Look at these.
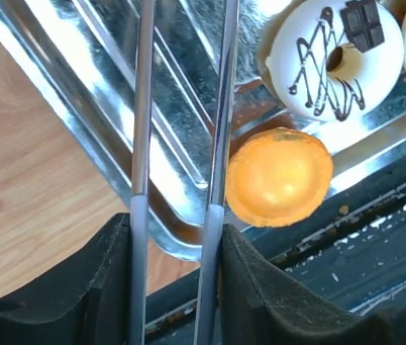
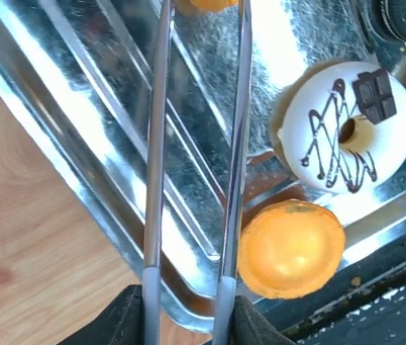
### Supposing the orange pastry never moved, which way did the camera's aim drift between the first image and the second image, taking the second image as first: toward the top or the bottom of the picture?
The bottom.

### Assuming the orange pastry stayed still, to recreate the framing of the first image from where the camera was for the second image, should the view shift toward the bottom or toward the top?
Toward the bottom.

